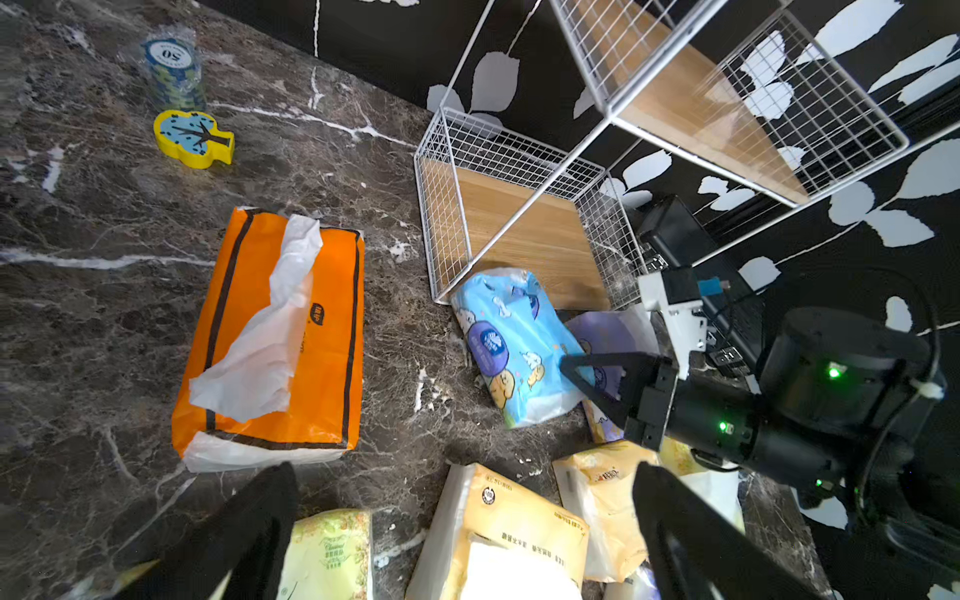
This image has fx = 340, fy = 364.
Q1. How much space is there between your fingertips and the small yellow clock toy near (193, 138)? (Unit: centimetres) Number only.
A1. 36.0

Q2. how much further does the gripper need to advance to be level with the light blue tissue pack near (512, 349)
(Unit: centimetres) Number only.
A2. 20.3

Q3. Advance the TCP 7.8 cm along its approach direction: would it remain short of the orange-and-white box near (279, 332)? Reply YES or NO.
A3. YES.

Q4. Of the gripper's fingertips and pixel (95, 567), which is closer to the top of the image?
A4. The gripper's fingertips.

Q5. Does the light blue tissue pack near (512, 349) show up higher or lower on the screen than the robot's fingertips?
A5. Higher.

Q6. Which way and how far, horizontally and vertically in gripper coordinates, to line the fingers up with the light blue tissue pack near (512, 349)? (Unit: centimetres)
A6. right 3.9; down 10.4

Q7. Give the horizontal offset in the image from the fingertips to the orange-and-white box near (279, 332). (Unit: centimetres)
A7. left 10.9

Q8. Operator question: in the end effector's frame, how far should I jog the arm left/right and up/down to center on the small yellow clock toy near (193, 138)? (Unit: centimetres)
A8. left 24.3; up 6.7

